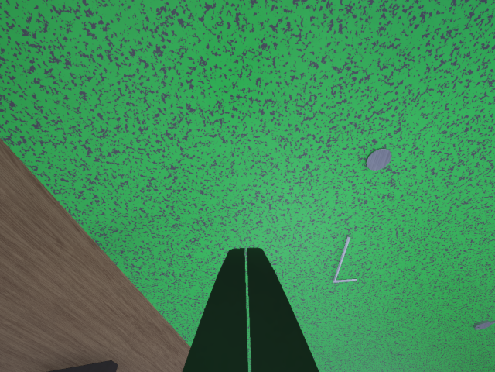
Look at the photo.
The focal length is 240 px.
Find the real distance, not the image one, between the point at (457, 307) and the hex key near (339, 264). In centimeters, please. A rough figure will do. Estimated: 25 cm.
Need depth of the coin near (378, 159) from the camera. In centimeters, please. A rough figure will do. 20 cm or so.
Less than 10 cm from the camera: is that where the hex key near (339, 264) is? no
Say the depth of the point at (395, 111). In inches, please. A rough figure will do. The point at (395, 111) sits about 7 in away.
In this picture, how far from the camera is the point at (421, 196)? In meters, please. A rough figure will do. It's about 0.23 m away.
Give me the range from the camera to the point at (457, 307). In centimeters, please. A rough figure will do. Approximately 37 cm.
